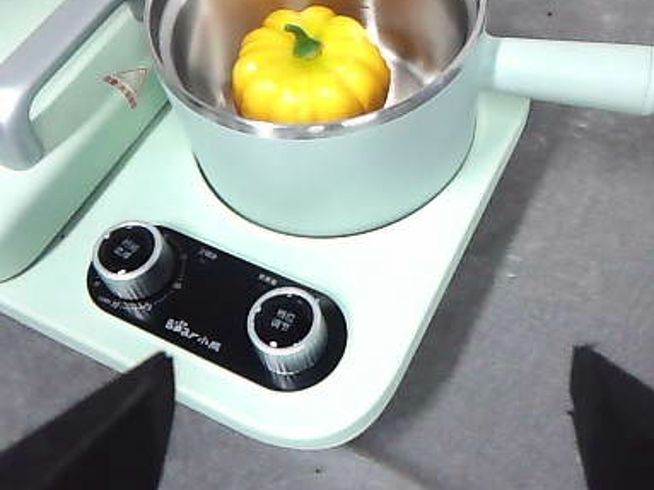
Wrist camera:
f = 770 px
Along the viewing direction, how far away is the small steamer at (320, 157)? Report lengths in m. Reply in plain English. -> Roughly 0.323 m from the viewpoint.
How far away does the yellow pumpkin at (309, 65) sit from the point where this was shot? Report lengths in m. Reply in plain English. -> Roughly 0.371 m from the viewpoint.
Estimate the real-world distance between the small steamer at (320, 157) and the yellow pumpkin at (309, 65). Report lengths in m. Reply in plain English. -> Straight line: 0.071 m.
